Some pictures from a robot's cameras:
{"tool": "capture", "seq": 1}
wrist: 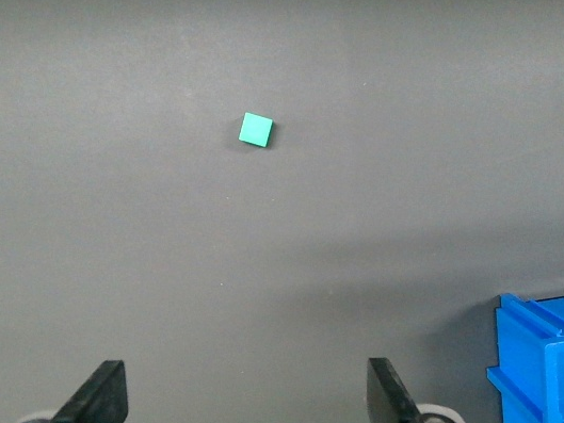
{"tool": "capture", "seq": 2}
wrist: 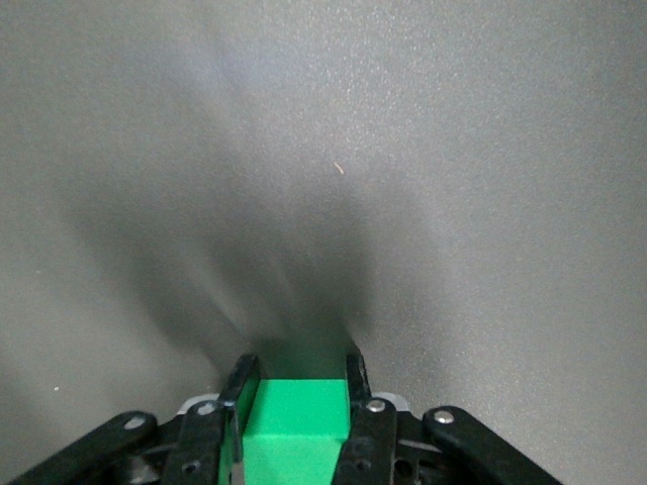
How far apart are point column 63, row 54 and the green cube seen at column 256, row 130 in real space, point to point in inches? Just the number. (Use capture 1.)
10.9
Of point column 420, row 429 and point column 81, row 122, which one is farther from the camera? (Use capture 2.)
point column 81, row 122
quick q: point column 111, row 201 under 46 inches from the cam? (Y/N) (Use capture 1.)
Y
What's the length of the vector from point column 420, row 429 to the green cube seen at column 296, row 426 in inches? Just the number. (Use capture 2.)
1.6
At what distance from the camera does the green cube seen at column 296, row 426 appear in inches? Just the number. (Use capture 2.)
5.0
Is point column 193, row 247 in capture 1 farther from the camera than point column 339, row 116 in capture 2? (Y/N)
Y
